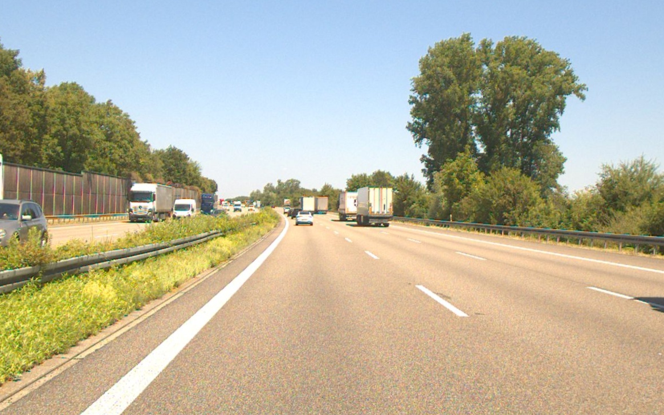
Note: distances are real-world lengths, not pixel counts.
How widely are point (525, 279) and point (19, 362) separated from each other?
1492 cm

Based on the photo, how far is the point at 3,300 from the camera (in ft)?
39.8

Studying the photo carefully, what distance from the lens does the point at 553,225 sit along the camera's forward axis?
2390 inches

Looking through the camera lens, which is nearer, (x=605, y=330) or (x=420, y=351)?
(x=420, y=351)

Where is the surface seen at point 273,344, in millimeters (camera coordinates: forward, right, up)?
(10756, -679, -1522)

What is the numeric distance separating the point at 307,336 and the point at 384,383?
3.17m

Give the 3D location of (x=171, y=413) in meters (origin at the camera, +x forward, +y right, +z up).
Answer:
(7.07, -1.24, -1.51)

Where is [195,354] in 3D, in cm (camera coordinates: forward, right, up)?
(992, -148, -151)

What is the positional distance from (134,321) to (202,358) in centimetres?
382

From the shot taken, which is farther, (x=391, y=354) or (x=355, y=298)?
(x=355, y=298)

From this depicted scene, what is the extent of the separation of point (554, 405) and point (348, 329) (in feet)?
16.6

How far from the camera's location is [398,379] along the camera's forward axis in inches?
338

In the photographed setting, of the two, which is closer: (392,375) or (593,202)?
(392,375)

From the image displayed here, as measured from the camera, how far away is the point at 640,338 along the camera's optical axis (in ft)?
37.4

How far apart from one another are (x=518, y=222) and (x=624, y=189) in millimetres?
19414

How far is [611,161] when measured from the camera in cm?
5137

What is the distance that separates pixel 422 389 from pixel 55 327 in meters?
4.62

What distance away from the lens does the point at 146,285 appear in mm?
15693

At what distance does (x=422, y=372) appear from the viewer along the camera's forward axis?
8.94m

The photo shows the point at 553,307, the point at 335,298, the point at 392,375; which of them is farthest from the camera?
the point at 335,298

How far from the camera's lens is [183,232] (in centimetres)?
2884

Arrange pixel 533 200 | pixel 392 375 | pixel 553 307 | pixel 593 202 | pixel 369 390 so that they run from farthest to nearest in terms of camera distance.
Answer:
pixel 533 200 > pixel 593 202 > pixel 553 307 > pixel 392 375 > pixel 369 390

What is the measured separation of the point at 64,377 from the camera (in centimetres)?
857
